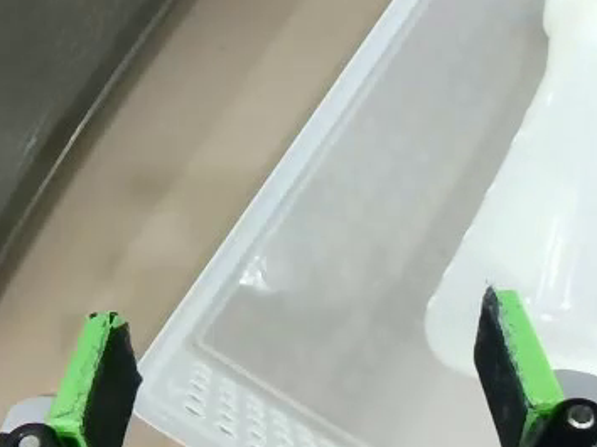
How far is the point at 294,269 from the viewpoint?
24.9 centimetres

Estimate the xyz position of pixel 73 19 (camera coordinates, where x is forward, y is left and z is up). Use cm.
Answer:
(23.5, 9.5, 8.4)

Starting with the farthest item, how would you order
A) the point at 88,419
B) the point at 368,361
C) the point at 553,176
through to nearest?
the point at 368,361
the point at 553,176
the point at 88,419

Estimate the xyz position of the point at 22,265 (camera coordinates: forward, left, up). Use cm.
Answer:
(23.6, 11.4, -1.9)

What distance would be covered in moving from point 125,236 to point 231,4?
0.353 ft

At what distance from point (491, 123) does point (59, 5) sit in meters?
0.20

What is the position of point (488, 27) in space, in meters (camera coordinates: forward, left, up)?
(0.263, -0.088, 0.089)

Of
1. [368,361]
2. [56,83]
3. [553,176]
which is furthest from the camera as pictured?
[368,361]

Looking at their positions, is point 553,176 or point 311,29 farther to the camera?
point 311,29

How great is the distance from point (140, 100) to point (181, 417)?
133mm

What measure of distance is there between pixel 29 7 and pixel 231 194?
119 mm

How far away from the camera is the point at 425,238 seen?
25.7 centimetres

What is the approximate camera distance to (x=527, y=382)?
0.10 m

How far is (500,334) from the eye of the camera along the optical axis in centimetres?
12.1

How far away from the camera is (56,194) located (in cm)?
23.8

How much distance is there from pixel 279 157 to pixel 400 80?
0.06 m

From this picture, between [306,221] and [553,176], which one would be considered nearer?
[553,176]

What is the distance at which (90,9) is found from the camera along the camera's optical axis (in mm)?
236

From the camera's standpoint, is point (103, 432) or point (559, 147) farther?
point (559, 147)

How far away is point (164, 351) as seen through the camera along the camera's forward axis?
173 millimetres

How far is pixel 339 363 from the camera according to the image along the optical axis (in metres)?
0.25

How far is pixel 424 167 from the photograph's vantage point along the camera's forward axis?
258mm

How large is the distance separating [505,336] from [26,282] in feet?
0.64
